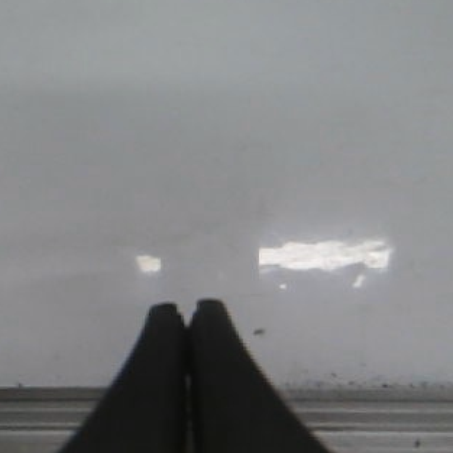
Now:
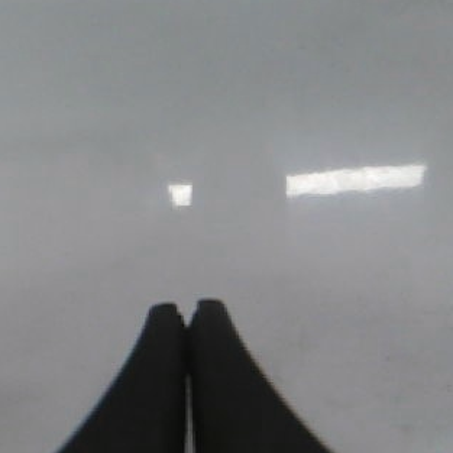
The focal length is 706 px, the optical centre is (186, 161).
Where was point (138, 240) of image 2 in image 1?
[98, 98]
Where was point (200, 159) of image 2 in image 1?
[169, 17]
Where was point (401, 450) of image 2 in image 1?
[361, 333]
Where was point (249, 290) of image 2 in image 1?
[211, 155]
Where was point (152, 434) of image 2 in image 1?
on the gripper
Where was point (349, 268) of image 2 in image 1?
[316, 137]
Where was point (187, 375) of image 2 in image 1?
on the gripper
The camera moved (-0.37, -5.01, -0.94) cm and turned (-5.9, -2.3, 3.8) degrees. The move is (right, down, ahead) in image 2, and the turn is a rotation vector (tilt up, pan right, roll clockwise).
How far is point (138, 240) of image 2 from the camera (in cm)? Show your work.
Match in image 1: (98, 98)
Lens distortion: small
With the camera's turn undone = (98, 98) rotated by (5.9, 2.3, -3.8) degrees = (119, 29)
Parallax in y = 29 - 240 = -211 px
Pixels from centre = 29 - 161 = -132 px
Depth = (focal length * move down - pixels from centre * move ahead) / parallax = (706 * (-5.01) - (-132) * (-0.94)) / (-211) = (-3537.06 - 124.08) / (-211) = -3661.14 / (-211) = 17.4 cm
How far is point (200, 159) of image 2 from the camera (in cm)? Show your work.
Match in image 1: (169, 17)
Lens distortion: small
With the camera's turn undone = (169, 17) rotated by (5.9, 2.3, -3.8) degrees = (185, -60)
Parallax in y = -60 - 159 = -219 px
Pixels from centre = -60 - 161 = -221 px
Depth = (focal length * move down - pixels from centre * move ahead) / parallax = (706 * (-5.01) - (-221) * (-0.94)) / (-219) = (-3537.06 - 207.74) / (-219) = -3744.8 / (-219) = 17.1 cm
